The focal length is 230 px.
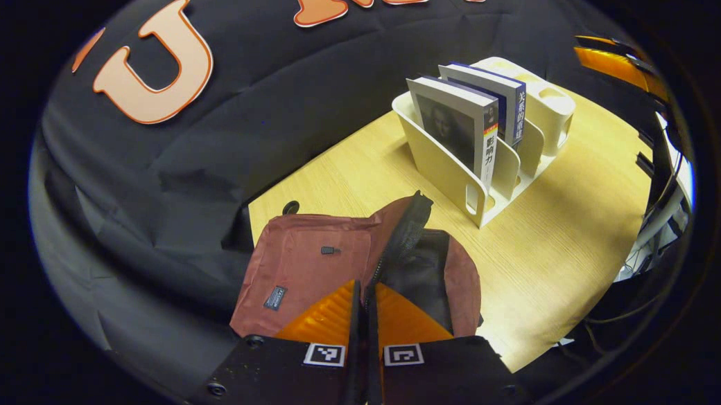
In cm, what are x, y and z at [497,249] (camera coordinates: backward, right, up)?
(-33.3, 24.3, -9.7)

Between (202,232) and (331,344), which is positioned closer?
(331,344)

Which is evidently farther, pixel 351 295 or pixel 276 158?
pixel 276 158

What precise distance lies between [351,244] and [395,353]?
0.30m

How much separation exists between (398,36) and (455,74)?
259 mm

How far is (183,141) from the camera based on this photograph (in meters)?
0.39

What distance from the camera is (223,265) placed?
0.50 meters

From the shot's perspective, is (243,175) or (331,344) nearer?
(331,344)

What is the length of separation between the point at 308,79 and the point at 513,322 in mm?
682

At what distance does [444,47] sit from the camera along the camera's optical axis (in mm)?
478

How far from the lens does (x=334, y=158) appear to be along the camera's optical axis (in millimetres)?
643

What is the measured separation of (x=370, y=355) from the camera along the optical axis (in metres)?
0.07

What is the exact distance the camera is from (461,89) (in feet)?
0.80

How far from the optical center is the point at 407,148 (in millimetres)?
556

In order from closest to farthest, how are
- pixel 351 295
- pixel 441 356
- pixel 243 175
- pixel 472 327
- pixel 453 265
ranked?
pixel 441 356 < pixel 351 295 < pixel 472 327 < pixel 453 265 < pixel 243 175

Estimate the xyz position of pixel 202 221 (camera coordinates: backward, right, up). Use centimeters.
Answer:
(-53.0, -46.4, -6.7)

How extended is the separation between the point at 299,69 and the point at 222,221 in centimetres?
51.9

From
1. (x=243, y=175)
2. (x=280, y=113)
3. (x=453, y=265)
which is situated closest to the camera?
(x=453, y=265)

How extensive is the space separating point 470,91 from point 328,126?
41.9 centimetres

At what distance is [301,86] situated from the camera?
17.08 inches

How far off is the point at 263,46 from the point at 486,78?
0.41 m

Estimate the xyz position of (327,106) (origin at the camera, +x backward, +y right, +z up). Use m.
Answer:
(-0.517, -0.084, 0.278)

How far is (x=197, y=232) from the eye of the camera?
504mm
